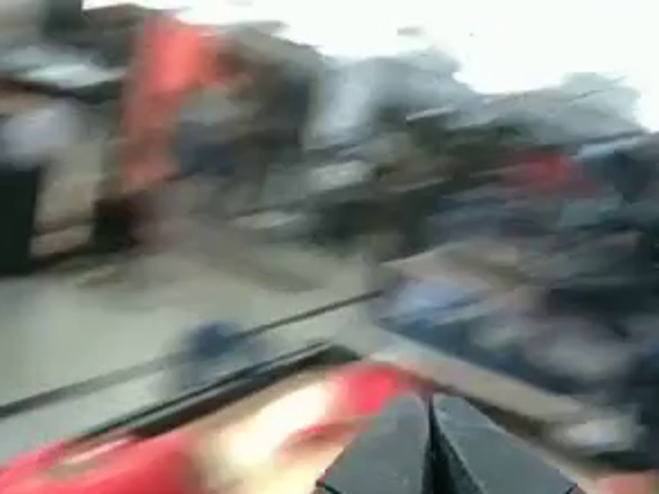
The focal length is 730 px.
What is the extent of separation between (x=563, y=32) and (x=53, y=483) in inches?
144.79

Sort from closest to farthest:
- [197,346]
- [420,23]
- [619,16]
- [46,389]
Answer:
[197,346]
[46,389]
[619,16]
[420,23]

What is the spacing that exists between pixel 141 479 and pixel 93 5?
389.5 centimetres

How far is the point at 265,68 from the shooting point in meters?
4.123

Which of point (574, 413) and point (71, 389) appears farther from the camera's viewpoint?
point (71, 389)

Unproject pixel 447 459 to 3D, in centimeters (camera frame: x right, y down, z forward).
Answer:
(1.4, 2.4, 8.2)

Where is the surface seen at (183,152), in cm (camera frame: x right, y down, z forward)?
(-80.2, -51.8, 416.1)

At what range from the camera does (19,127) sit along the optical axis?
148.55 inches

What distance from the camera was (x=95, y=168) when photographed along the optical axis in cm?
399.8

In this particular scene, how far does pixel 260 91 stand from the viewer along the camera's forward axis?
414.3cm

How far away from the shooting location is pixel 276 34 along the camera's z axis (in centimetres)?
408.1

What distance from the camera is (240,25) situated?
406.9 cm

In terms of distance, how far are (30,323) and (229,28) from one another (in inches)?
75.01

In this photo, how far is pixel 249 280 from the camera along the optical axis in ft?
14.075

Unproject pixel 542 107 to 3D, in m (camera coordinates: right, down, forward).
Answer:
(1.069, -0.695, 3.668)

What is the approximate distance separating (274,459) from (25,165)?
3447mm

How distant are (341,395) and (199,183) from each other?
12.013 ft

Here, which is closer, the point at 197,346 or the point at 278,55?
the point at 197,346

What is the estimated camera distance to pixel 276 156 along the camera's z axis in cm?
419.6

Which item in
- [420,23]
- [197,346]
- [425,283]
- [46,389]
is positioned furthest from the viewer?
[420,23]

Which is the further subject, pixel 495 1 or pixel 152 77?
pixel 152 77

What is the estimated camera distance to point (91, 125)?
12.969 ft

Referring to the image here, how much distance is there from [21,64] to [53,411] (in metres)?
2.037
